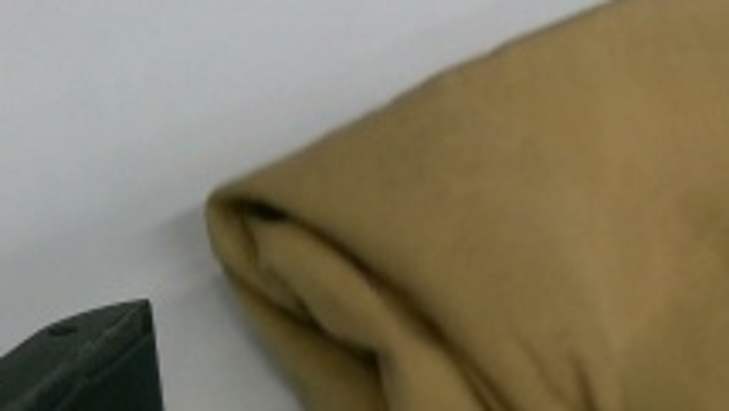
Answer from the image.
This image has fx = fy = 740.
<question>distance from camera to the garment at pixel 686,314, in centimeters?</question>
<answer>12.7 cm</answer>
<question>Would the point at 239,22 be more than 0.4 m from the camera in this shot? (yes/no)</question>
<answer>no</answer>
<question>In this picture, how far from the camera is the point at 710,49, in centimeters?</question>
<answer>15.9 cm</answer>
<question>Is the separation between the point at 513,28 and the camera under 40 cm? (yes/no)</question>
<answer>yes</answer>
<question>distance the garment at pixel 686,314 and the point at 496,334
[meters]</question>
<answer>0.045 m</answer>
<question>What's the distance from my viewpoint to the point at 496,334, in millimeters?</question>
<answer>106 mm</answer>
